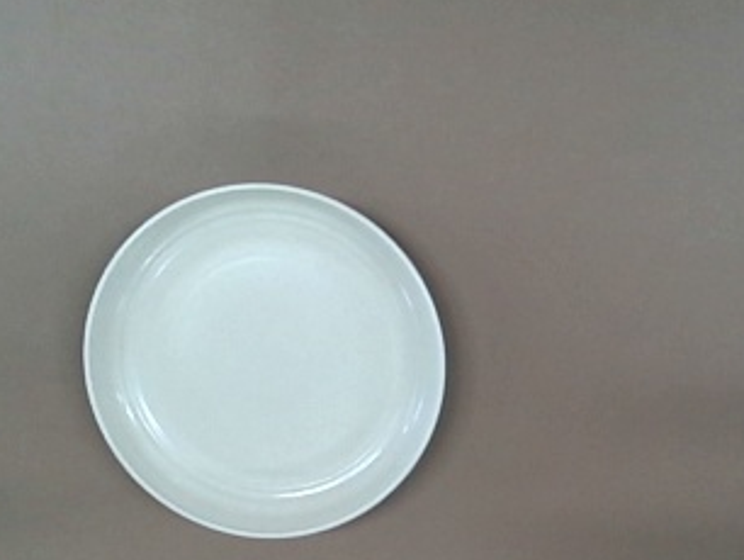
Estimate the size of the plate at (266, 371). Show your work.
True span ≈ 20.0 cm
Edge pixels: (83, 361), (443, 361)
Span in pixels = 443 − 83 = 360 px
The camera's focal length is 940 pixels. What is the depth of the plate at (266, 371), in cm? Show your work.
Distance = focal length × true span ÷ span in pixels = 940 × 20.0 ÷ 360 = 52.2 cm
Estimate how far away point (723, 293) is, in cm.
53.1
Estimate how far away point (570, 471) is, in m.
0.557
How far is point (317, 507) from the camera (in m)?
0.555
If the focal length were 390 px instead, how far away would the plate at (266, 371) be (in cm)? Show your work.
Distance = focal length × true span ÷ span in pixels = 390 × 20.0 ÷ 360 = 21.7 cm
